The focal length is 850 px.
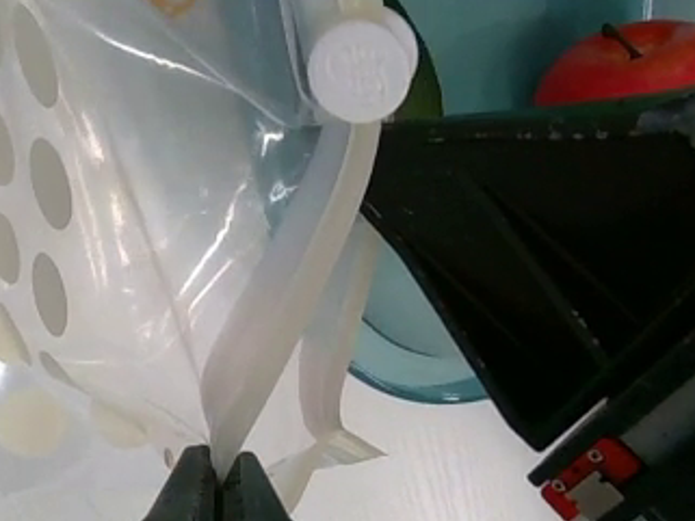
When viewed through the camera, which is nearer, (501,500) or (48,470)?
(48,470)

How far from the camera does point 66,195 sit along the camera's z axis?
0.266 meters

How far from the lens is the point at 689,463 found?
5.49 inches

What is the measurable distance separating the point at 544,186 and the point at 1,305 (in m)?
0.189

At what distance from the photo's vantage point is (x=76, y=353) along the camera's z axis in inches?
11.10

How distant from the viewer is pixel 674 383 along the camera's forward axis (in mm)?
140

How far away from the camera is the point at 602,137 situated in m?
0.152

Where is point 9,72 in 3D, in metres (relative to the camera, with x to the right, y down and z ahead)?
(-0.103, -0.058, 0.254)

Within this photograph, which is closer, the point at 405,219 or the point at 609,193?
the point at 609,193

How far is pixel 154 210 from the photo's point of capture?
0.893 ft

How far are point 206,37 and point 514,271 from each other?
135mm

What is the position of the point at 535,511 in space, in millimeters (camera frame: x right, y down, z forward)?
(100, 134, 453)

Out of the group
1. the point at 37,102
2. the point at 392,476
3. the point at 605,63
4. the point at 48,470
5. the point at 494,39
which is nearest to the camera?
the point at 37,102

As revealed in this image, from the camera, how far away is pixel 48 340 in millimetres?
279

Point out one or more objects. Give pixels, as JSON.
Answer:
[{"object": "zipper", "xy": [297, 297]}]

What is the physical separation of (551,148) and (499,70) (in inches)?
8.28

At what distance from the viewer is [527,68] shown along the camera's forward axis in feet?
1.205

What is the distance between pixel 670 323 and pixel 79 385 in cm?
20.8
